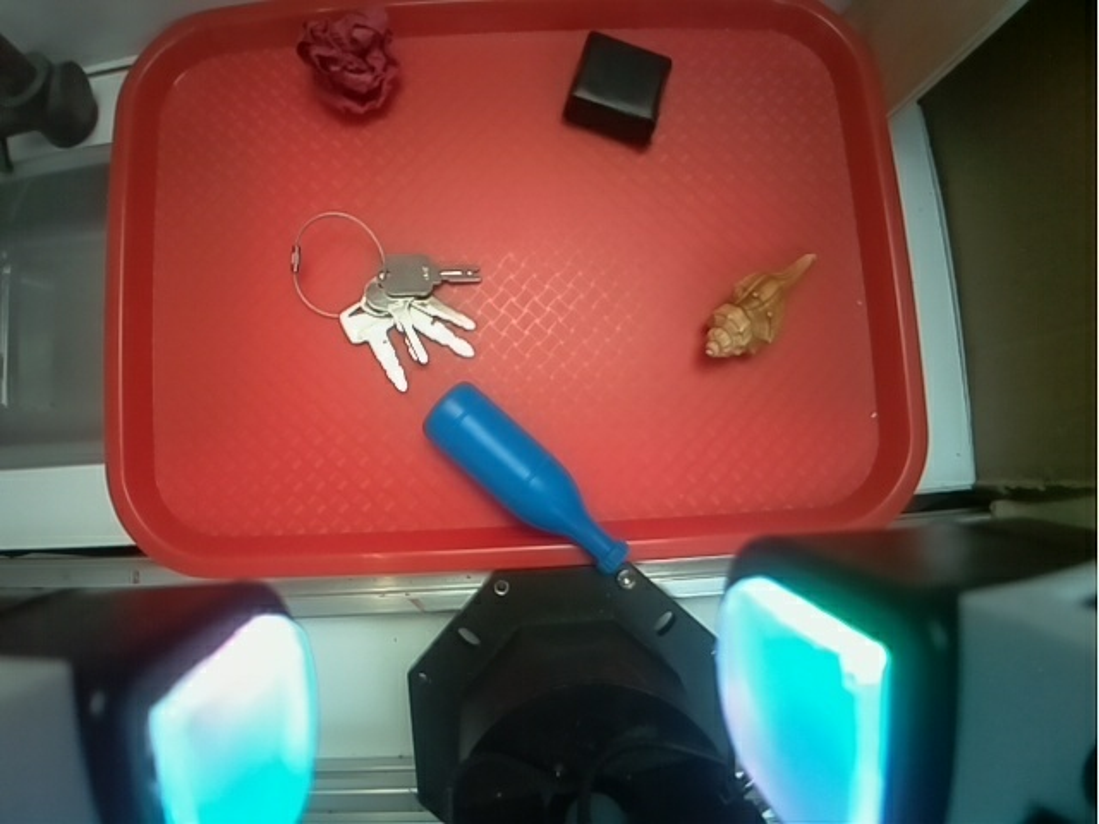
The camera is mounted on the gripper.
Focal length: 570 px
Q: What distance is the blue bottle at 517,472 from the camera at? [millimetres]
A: 260mm.
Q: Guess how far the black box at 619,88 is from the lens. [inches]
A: 11.3in.
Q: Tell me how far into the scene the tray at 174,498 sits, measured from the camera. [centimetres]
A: 28.8cm.
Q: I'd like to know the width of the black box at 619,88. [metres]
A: 0.046m.
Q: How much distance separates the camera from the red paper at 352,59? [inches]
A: 11.0in.
